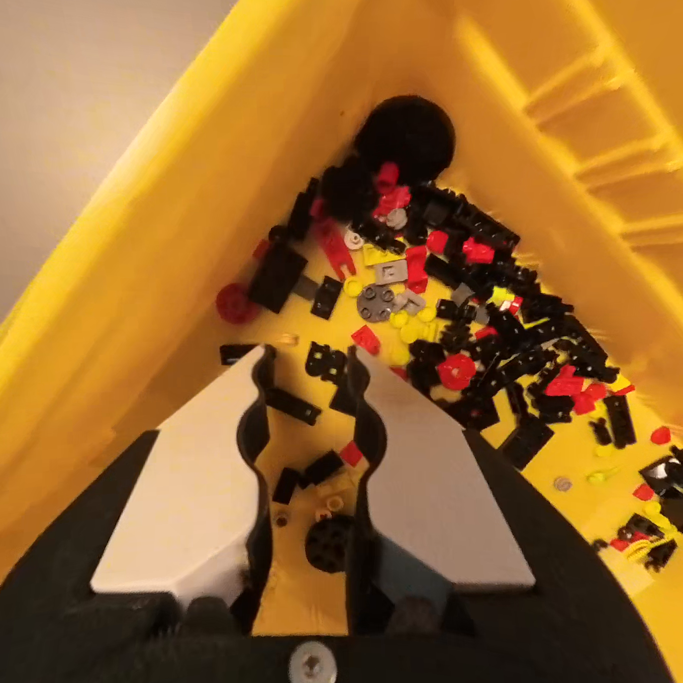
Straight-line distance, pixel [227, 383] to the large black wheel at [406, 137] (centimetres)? around 10.2 centimetres
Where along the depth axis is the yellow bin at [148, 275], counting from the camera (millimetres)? around 85 millimetres
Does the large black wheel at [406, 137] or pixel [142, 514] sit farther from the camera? the large black wheel at [406, 137]
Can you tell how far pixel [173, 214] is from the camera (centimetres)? around 7.6 centimetres
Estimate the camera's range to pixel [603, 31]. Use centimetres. around 9.5 centimetres
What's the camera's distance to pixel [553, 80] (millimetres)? around 110 millimetres
